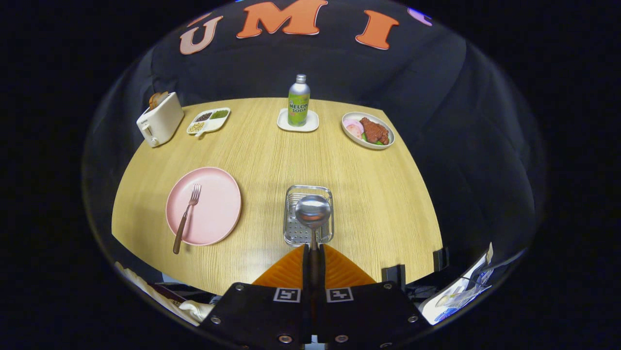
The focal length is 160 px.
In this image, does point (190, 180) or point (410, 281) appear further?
point (190, 180)

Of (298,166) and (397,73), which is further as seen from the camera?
(397,73)

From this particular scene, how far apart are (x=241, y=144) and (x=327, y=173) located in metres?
0.278

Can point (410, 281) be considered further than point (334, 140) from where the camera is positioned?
No

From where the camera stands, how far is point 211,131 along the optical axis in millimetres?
453

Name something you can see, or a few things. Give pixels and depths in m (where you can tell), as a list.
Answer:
- toaster [160, 119]
- soda bottle [299, 100]: 0.399 m
- fork [187, 215]: 0.276 m
- spoon [313, 212]
- wooden table [271, 150]: 0.434 m
- wire cutlery holder [297, 232]

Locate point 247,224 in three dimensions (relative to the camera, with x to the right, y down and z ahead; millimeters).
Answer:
(-141, 105, 307)

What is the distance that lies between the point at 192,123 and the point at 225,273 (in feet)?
1.951

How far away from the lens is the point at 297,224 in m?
0.298

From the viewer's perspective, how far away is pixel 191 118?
19.11 inches

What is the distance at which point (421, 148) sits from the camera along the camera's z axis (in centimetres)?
75.0

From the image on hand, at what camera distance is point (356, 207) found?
0.362 meters

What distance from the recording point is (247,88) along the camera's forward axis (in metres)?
0.626

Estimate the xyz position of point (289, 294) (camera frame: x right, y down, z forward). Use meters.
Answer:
(-0.012, 0.066, 0.061)

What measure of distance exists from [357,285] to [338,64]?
816 mm

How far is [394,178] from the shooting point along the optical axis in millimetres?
427

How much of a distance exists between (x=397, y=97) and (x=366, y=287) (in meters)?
0.929

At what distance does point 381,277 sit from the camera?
10.32 inches
